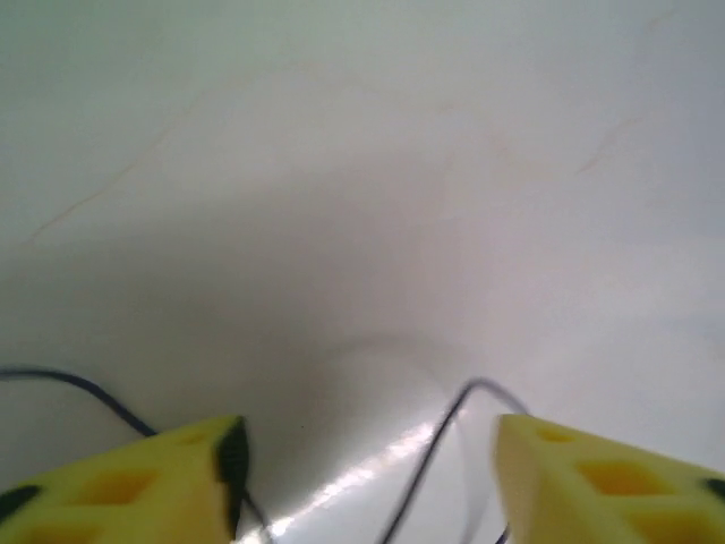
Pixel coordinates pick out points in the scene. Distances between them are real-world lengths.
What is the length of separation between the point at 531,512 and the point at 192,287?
0.277 feet

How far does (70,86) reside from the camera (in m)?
0.097

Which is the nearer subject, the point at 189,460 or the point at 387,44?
the point at 189,460

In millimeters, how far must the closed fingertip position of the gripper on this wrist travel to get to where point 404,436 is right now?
38

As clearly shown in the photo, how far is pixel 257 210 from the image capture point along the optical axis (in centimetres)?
11.3

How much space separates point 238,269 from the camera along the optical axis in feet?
0.362

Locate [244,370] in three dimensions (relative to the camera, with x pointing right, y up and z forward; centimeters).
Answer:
(-2.9, -2.4, 10.9)

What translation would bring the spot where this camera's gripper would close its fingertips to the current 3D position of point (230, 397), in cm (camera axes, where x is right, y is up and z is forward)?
(-3.4, 0.4, 1.4)

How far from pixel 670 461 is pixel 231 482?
0.250 feet

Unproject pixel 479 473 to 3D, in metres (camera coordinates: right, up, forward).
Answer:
(0.036, -0.063, 0.138)

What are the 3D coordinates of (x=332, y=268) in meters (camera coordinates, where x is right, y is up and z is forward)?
(-0.008, 0.001, 0.121)

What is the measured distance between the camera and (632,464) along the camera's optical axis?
0.228 feet

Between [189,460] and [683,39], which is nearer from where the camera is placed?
[189,460]

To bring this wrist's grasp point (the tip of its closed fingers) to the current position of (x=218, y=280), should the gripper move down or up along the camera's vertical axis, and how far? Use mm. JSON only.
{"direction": "up", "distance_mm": 33}

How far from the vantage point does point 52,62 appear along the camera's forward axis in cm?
9.6

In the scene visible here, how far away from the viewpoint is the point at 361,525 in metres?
0.120

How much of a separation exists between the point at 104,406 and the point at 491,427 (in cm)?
10.8

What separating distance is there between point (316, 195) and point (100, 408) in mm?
72

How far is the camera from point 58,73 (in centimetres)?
9.6

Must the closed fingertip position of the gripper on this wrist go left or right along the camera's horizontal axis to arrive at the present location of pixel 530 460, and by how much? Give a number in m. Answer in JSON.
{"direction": "right", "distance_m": 0.027}

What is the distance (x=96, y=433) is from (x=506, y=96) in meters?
0.154

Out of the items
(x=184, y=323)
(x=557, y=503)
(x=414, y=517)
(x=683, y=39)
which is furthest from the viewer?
(x=683, y=39)

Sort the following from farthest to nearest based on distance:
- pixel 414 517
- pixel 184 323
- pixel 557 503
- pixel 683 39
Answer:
1. pixel 683 39
2. pixel 414 517
3. pixel 184 323
4. pixel 557 503

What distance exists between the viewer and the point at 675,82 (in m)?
0.196

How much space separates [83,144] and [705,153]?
0.244 m

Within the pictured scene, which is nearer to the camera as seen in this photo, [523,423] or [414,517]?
[523,423]

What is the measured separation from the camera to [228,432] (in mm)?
83
